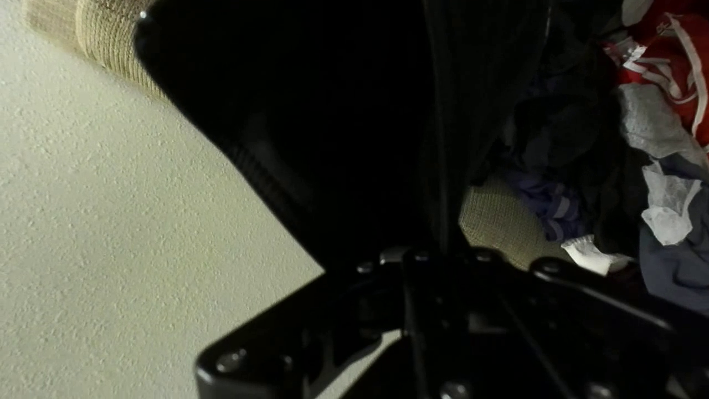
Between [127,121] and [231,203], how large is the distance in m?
0.199

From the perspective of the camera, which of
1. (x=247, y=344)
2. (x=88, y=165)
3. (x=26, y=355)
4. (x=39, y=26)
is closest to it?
(x=247, y=344)

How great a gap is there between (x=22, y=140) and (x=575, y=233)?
2.652 ft

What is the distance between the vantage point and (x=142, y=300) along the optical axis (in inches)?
19.81

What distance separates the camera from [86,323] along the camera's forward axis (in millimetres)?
460

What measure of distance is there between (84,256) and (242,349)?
1.680ft

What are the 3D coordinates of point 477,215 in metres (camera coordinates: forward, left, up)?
(0.631, -0.186, -0.022)

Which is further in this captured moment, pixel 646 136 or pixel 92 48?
pixel 646 136

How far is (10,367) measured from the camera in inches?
16.02

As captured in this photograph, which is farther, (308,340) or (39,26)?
(39,26)

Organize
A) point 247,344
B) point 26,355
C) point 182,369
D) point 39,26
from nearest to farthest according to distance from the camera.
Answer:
point 247,344
point 26,355
point 182,369
point 39,26

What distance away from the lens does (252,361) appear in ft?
0.278

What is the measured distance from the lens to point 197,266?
0.564 metres

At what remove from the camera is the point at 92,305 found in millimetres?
474

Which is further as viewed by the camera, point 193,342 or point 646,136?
point 646,136

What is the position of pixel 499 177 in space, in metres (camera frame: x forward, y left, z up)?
(0.661, -0.232, 0.038)

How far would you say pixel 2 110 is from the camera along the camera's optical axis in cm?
53.7

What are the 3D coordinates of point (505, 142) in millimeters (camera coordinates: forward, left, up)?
(576, -210, 83)

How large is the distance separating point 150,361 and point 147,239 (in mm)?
160

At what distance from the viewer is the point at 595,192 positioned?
2.021 ft

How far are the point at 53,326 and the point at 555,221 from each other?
0.687m

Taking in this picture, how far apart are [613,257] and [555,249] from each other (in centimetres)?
9.1

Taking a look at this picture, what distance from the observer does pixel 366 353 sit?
12.0 centimetres
